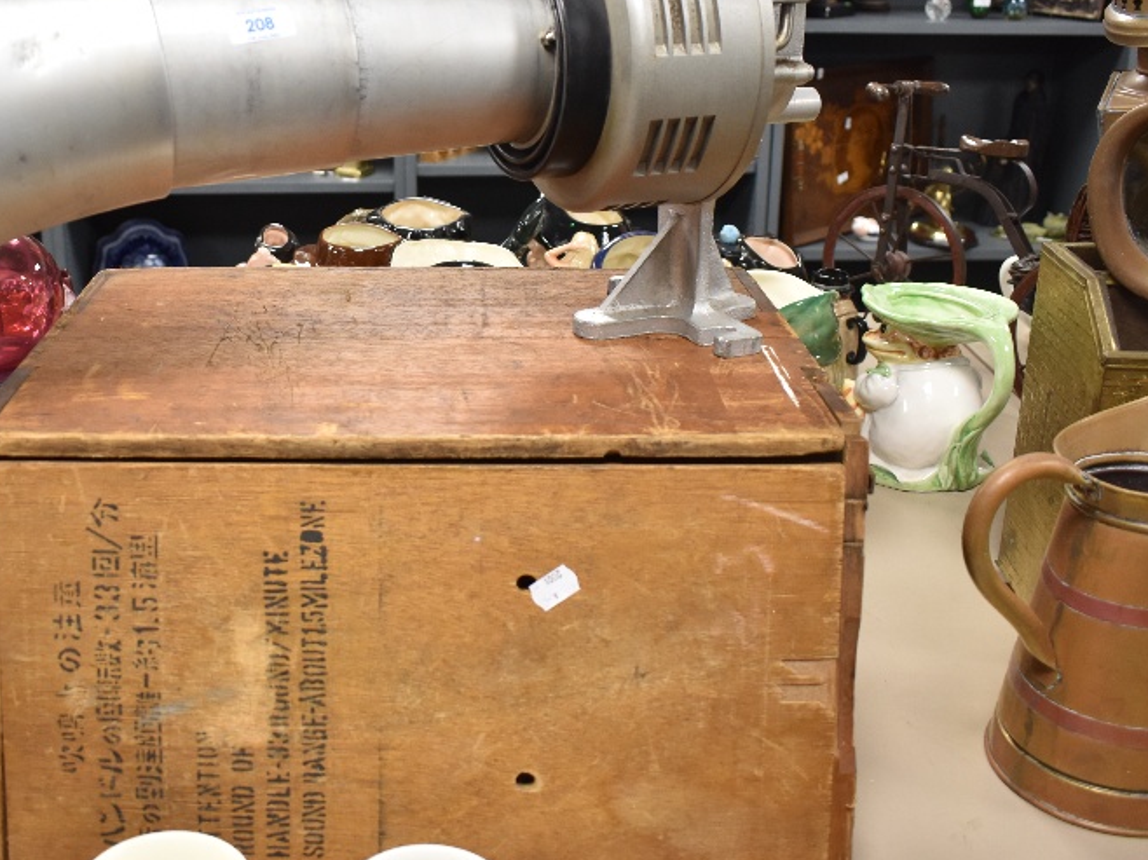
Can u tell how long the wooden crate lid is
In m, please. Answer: 0.52 m.
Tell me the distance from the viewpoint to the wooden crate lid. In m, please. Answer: 1.24 m.
